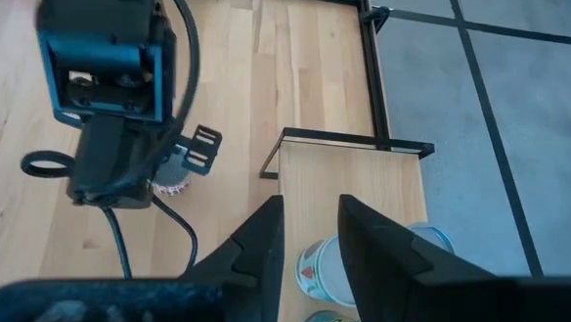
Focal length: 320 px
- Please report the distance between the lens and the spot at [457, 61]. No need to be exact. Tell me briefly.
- Roughly 2001 mm from the viewpoint.
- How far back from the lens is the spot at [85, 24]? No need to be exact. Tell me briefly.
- I'd say 190 mm.
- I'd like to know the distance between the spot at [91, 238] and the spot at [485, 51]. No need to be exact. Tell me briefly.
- About 2440 mm.
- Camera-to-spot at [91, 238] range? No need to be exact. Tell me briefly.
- Roughly 444 mm.
